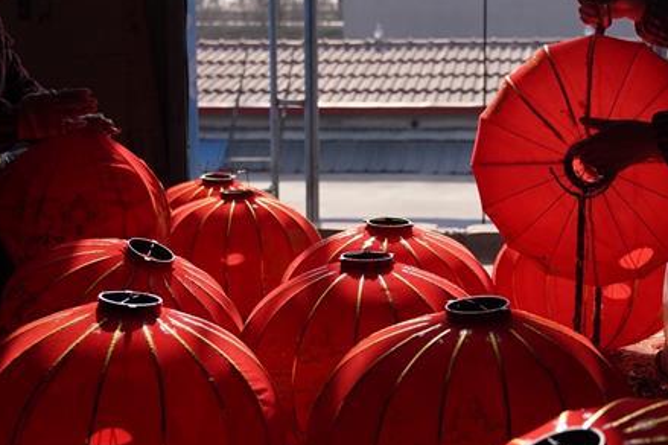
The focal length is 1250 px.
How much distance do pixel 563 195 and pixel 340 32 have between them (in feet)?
68.5

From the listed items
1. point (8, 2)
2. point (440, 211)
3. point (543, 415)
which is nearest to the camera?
point (543, 415)

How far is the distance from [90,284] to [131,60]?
3067 mm

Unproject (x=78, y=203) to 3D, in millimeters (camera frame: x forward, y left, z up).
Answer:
(3540, 699, 54)

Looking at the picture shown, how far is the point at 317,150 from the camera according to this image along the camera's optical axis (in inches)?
248

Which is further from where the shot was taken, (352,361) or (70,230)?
(70,230)

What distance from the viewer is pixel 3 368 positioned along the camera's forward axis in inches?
96.9

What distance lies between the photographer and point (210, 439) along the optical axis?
237cm

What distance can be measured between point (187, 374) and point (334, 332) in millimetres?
454

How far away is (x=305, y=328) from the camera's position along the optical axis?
2797 millimetres

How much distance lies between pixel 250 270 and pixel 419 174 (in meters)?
9.89

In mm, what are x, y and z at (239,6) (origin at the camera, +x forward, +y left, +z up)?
(21092, 1568, 3602)

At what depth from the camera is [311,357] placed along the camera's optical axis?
2766 mm

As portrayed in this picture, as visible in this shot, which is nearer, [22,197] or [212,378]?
[212,378]

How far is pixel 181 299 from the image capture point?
9.65 ft

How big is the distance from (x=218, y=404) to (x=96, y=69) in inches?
146

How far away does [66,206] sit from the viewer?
3.55m

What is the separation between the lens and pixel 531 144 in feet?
10.5

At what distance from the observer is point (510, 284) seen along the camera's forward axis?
11.8 feet

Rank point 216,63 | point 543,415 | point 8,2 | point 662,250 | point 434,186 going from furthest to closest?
point 216,63
point 434,186
point 8,2
point 662,250
point 543,415

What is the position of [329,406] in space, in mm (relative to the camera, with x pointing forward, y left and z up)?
(2382, 7, -345)

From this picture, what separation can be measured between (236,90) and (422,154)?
2.21 m

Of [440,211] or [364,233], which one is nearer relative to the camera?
[364,233]
